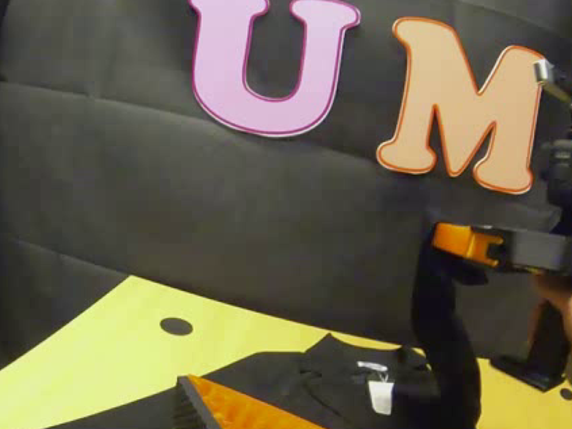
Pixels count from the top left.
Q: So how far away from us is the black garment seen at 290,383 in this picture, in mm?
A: 533 millimetres
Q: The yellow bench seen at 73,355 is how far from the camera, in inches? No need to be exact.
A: 18 inches
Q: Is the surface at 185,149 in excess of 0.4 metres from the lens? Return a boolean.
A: true
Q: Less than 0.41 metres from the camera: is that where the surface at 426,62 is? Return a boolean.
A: false
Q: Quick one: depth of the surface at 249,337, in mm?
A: 656 millimetres
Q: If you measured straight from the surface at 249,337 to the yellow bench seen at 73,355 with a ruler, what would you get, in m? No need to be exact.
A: 0.28 metres
